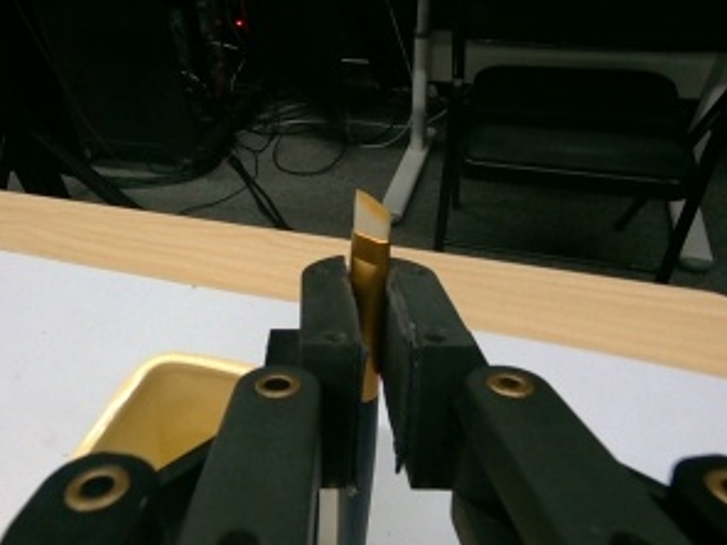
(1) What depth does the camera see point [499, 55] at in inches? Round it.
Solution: 51 inches
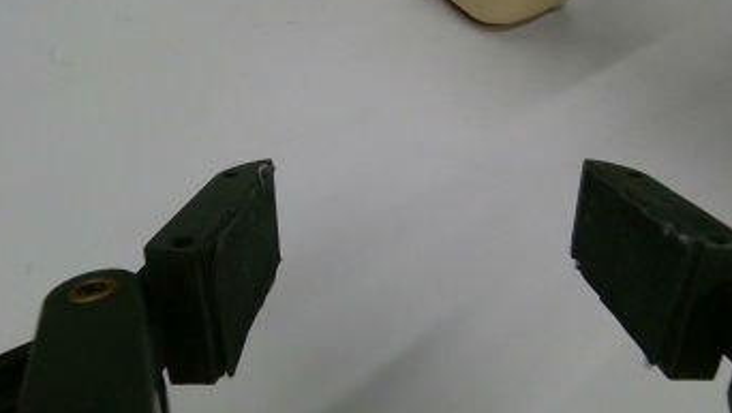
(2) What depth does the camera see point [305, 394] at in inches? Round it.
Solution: 6 inches
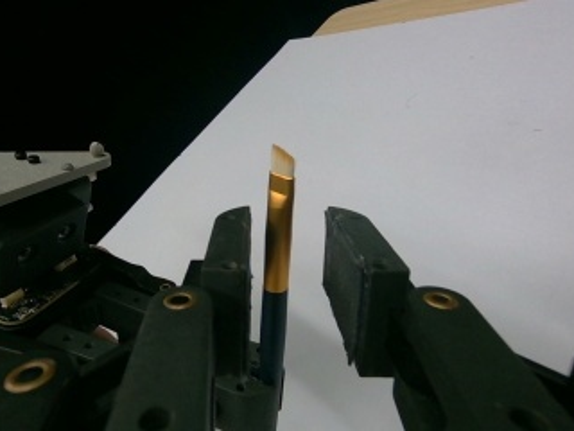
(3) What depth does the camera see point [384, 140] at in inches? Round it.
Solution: 13 inches
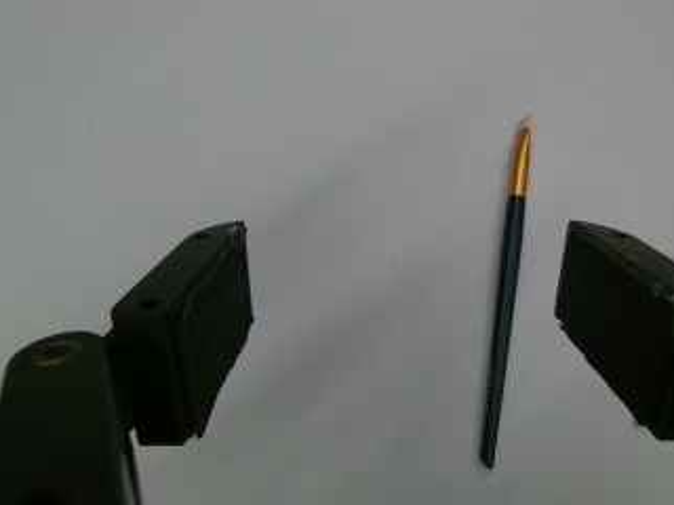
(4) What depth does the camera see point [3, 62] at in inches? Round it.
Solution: 9 inches
